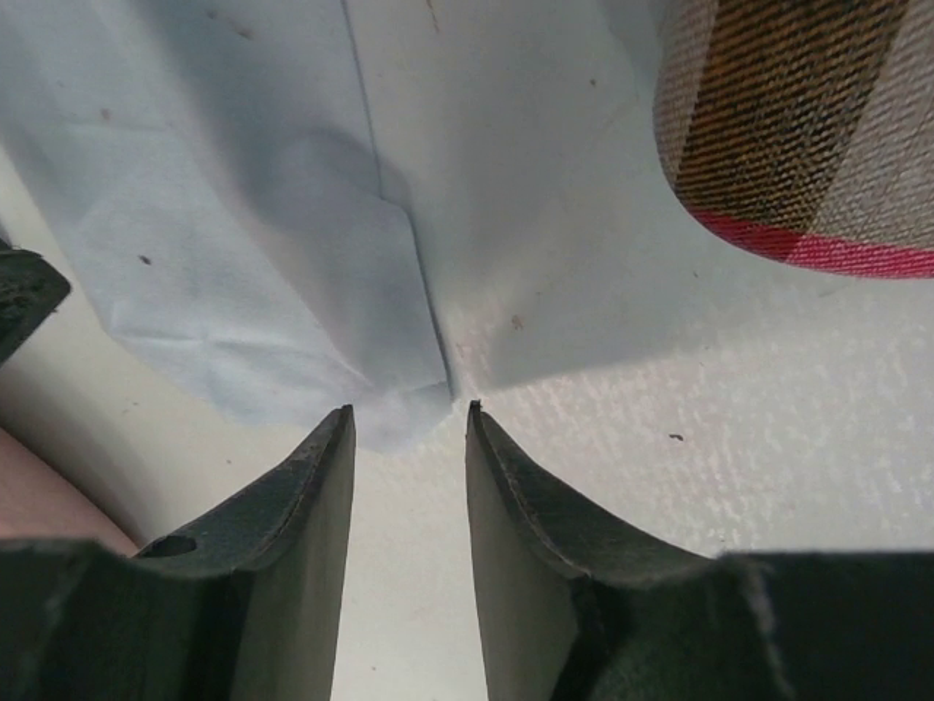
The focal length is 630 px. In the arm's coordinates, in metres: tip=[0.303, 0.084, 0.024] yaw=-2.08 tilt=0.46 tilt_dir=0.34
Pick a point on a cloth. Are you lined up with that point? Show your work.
Cloth: at (153, 117)
Going straight down, the gripper lands at: (431, 383)
Error right in the picture: about -0.070 m
Error up in the picture: about 0.060 m
Picture right, in the arm's axes = (cos(yaw), sin(yaw)) = (cos(-2.08), sin(-2.08)) = (-0.487, -0.873)
Picture up, in the arm's axes = (-sin(yaw), cos(yaw)) = (0.873, -0.487)
Move = error right * picture right + error up * picture up = -0.070 * (-0.487, -0.873) + 0.060 * (0.873, -0.487) = (0.086, 0.032) m
Target = tip + move = (0.303, 0.084) + (0.086, 0.032) = (0.389, 0.116) m
Length of the move = sqrt(0.086^2 + 0.032^2) = 0.092 m
Lined up (within 0.02 m)? 0.092 >= 0.02, so no
